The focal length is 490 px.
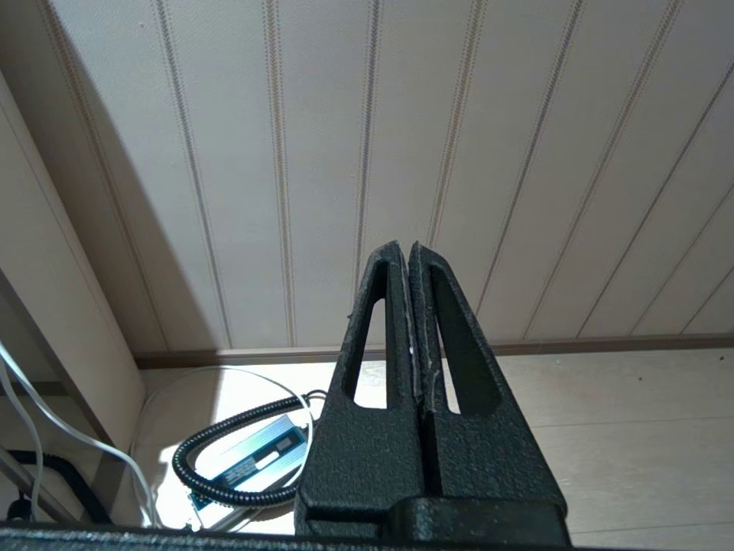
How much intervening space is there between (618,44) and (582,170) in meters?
0.163

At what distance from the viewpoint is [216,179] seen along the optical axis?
0.679 meters

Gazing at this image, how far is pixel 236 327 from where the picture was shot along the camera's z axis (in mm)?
914

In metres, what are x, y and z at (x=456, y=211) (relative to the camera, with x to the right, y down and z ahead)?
(0.127, -0.092, 0.714)

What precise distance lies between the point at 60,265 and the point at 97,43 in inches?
11.10

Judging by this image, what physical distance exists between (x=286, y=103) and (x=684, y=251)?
626 millimetres

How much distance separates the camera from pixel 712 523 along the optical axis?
702mm

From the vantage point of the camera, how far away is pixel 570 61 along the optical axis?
0.551 metres

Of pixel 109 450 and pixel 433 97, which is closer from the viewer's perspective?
pixel 433 97

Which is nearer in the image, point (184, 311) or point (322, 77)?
point (322, 77)

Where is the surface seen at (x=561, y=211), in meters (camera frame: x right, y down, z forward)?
(0.275, -0.091, 0.705)

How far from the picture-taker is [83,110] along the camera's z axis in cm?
60.4

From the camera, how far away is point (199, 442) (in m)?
0.823

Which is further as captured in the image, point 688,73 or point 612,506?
point 612,506

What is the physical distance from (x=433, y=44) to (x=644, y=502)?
0.699 metres

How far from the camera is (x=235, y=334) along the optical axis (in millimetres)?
925

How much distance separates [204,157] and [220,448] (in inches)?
18.52

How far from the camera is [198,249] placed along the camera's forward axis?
77.4 centimetres

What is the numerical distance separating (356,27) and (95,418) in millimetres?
637

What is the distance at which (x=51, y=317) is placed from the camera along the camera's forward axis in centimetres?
60.2

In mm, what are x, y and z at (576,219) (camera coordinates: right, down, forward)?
(302, -82, 716)
